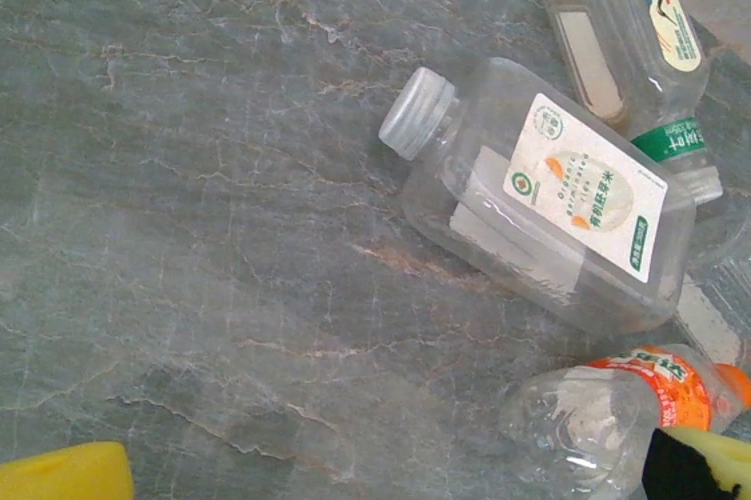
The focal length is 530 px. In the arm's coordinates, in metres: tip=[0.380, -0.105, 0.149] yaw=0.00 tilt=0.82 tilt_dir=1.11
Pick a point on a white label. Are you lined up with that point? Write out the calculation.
White label: at (570, 175)
Where the gripper would land, going straight down: (247, 428)
Gap right in the image ≈ 0.134 m
Gap up in the image ≈ 0.113 m
Image right, in the arm's axes = (cos(yaw), sin(yaw)) = (cos(0.00), sin(0.00)) = (1.000, 0.000)
Image up, in the arm's axes = (-sin(yaw), cos(yaw)) = (0.000, 1.000)
Move = gap right × image right + gap up × image up = 0.134 × (1.000, 0.000) + 0.113 × (0.000, 1.000) = (0.134, 0.113) m
New position = tip + move = (0.380, -0.105) + (0.134, 0.113) = (0.514, 0.008) m
Distance to move = √(0.134² + 0.113²) = 0.175 m
Lined up (within 0.02 m)? 0.175 ≥ 0.02, so no
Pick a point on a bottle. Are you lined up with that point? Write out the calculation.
Bottle: at (579, 424)
Where the gripper would land, going straight down: (247, 428)
Gap right in the image ≈ 0.122 m
Gap up in the image ≈ 0.001 m
Image right, in the arm's axes = (cos(yaw), sin(yaw)) = (cos(0.00), sin(0.00)) = (1.000, 0.000)
Image up, in the arm's axes = (-sin(yaw), cos(yaw)) = (0.000, 1.000)
Move = gap right × image right + gap up × image up = 0.122 × (1.000, 0.000) + 0.001 × (0.000, 1.000) = (0.122, 0.001) m
New position = tip + move = (0.380, -0.105) + (0.122, 0.001) = (0.502, -0.104) m
Distance to move = √(0.122² + 0.001²) = 0.122 m
Lined up (within 0.02 m)? 0.122 ≥ 0.02, so no
